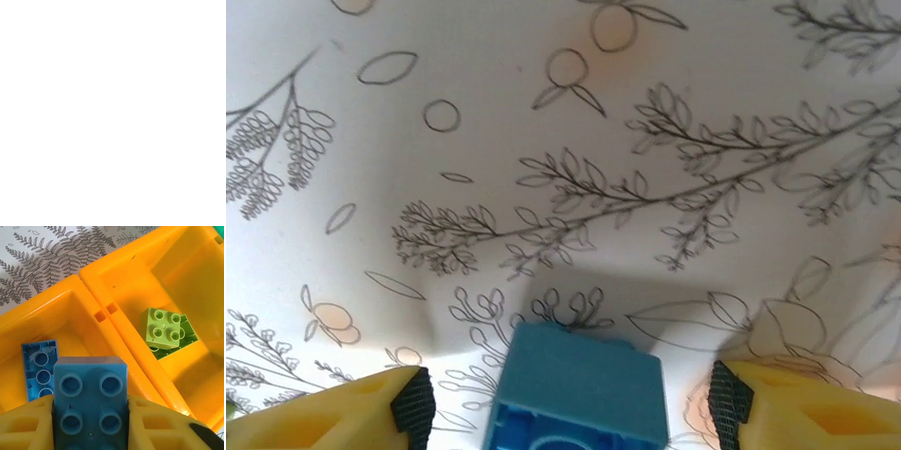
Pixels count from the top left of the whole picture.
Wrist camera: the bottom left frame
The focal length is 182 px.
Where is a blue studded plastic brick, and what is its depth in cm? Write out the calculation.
Location: (89, 382)
Opposite edges: (54, 403), (127, 403)
Size in the image = 127 - 54 = 73 px
True size ≈ 3.1 cm
Depth = focal length * true size / size in the image = 182 * 3.1 / 73 = 7.7 cm
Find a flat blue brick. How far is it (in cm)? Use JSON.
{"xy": [38, 366], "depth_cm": 15.5}
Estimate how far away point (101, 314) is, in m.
0.121
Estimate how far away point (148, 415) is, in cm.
7.0
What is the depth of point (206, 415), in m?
0.160
